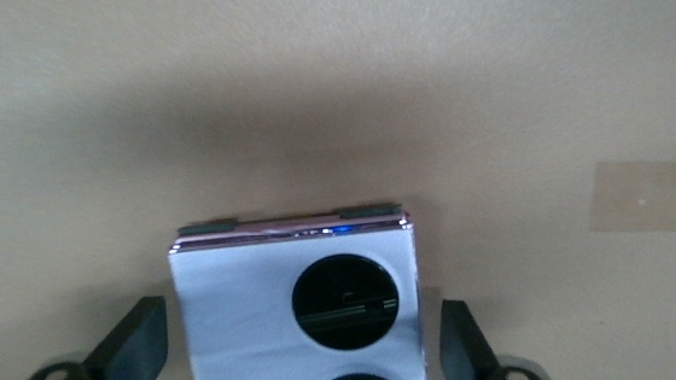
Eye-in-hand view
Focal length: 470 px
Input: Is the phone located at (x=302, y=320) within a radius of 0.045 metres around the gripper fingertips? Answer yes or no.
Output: yes
